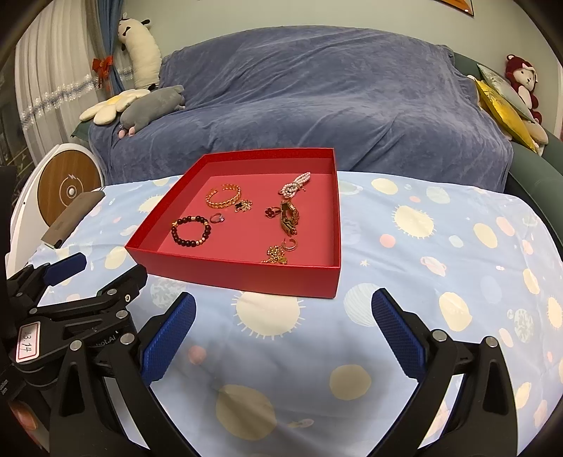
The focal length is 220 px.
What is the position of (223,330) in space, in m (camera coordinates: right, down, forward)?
(-0.055, 0.097, 0.184)

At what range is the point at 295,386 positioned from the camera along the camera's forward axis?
142 millimetres

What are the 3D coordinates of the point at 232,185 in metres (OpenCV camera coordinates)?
(-0.085, -0.073, 0.358)

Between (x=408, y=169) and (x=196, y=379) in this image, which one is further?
(x=408, y=169)

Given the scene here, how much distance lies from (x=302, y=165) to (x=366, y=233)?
0.170m

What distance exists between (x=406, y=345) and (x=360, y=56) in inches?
51.66

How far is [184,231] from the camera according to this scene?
11.53 inches

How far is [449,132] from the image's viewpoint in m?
0.607

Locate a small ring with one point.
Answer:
[217,218]

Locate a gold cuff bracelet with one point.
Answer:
(223, 196)

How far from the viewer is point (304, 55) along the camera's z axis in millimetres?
886

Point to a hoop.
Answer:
(291, 248)

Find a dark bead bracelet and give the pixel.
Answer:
[191, 230]

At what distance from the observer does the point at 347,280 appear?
0.703 ft

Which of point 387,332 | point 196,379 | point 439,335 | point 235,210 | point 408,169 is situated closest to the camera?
point 439,335

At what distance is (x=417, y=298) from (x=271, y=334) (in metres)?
0.151

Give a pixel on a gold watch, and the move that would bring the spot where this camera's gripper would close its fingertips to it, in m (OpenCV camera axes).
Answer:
(289, 218), offset (0.009, -0.049, 0.153)

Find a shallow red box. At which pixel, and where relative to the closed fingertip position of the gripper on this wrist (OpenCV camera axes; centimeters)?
(246, 272), offset (-3.2, 0.3, 5.9)

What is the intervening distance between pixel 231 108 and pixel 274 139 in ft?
1.202

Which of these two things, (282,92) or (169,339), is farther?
(282,92)

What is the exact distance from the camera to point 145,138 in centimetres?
83.9

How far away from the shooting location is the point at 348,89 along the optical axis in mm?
883

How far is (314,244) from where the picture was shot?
0.252 meters
